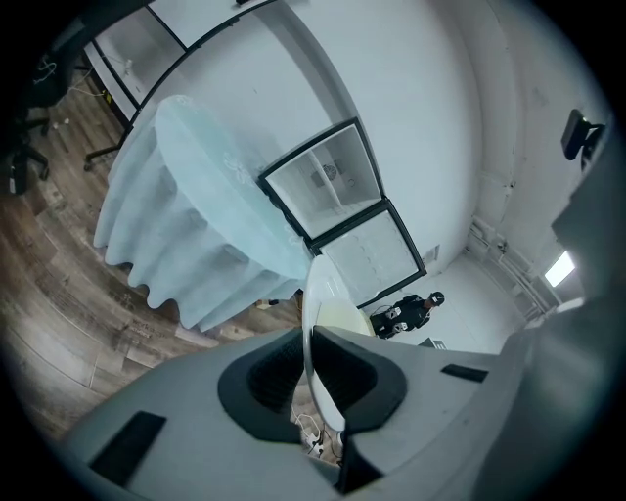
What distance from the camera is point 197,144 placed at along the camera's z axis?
0.27 meters

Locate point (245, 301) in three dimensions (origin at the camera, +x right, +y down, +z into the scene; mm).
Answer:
(-219, 162, 431)

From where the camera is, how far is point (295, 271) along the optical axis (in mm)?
479

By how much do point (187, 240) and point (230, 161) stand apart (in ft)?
1.11

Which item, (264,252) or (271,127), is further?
(271,127)

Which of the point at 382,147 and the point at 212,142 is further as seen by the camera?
the point at 382,147

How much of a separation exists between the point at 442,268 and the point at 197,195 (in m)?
3.31

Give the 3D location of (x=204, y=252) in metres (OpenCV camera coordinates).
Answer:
(-0.216, 0.003, 0.253)

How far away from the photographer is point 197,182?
0.23m

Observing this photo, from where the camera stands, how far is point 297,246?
2.040 feet

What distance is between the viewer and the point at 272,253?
0.40 metres

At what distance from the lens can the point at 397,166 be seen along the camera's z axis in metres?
0.99

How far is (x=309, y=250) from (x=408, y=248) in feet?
1.59

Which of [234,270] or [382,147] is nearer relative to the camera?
[234,270]

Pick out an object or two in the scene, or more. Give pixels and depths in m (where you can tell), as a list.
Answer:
- plate (315, 295)
- fridge (337, 181): 0.788 m

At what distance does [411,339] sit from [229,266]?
272.2 centimetres

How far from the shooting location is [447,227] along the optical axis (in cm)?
156.7

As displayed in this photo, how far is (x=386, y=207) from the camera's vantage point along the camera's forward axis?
2.083ft
